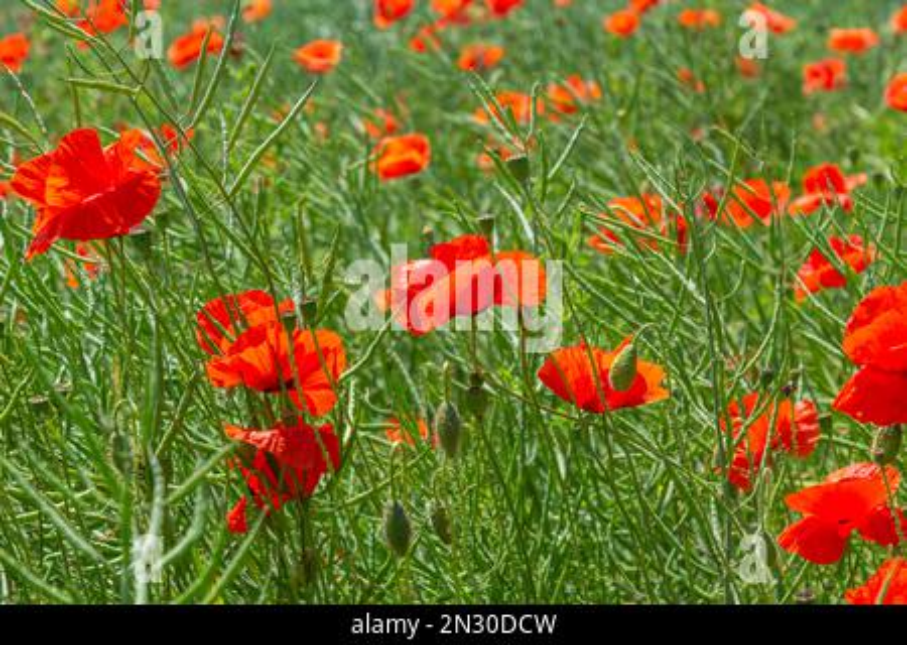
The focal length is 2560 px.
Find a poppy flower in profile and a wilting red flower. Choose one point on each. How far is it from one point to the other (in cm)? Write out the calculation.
Poppy flower in profile: pixel (85, 190), depth: about 101.0 cm
Wilting red flower: pixel (462, 283), depth: about 99.5 cm
Difference in the image plane: about 15.3 cm
Depth difference = 101.0 - 99.5 = 1.5 cm
Distance = sqrt(difference in the image plane^2 + depth difference^2) = sqrt(15.3^2 + 1.5^2) = 15.4 cm
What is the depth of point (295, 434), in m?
0.98
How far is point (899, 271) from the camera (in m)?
1.22
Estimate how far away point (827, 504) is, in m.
0.98
